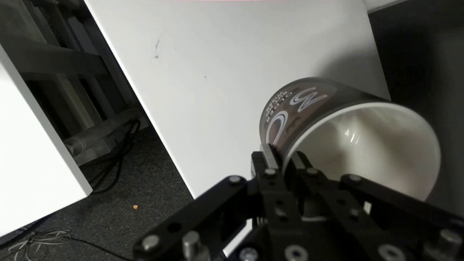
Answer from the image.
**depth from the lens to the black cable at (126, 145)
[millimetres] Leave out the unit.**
975

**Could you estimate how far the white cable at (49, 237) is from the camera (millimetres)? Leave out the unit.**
1220

